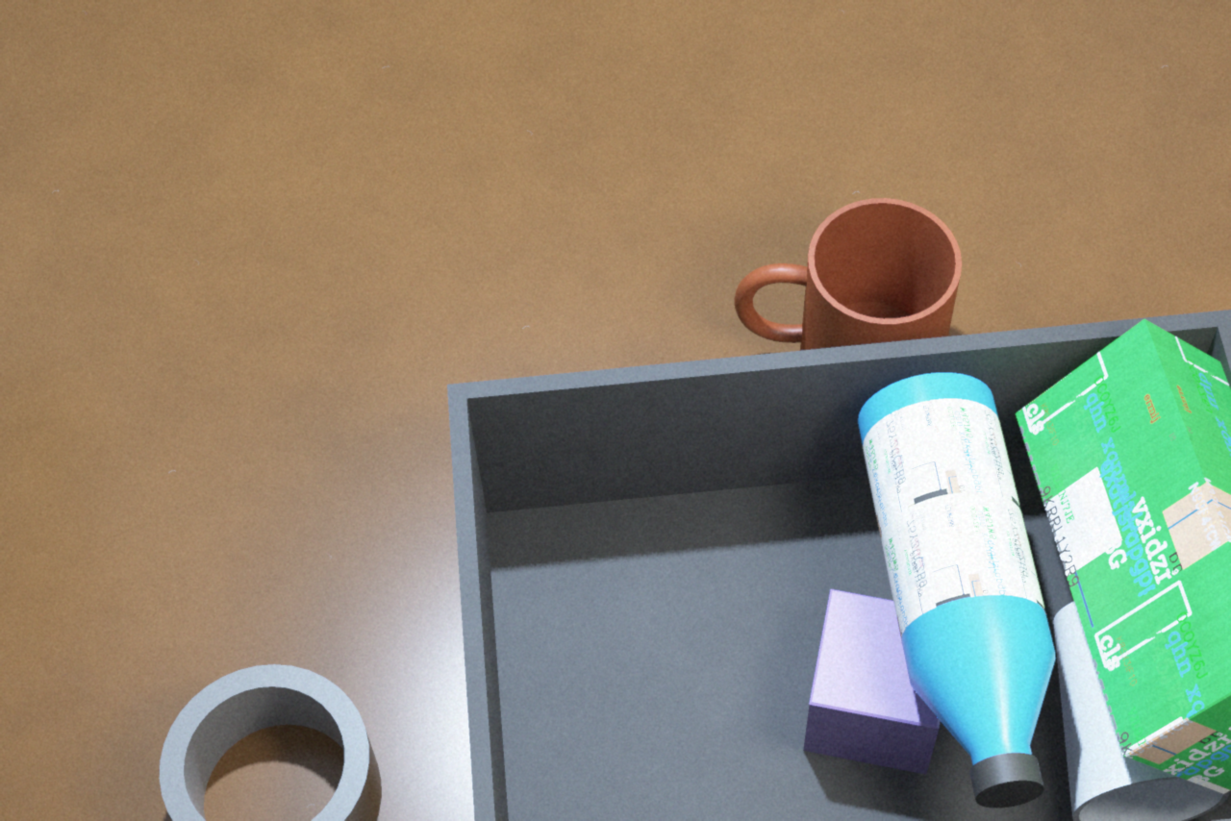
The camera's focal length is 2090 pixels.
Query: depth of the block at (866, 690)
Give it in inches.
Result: around 38.4 inches
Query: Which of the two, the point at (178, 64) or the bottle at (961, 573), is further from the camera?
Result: the point at (178, 64)
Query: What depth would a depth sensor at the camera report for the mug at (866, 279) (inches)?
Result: around 44.8 inches
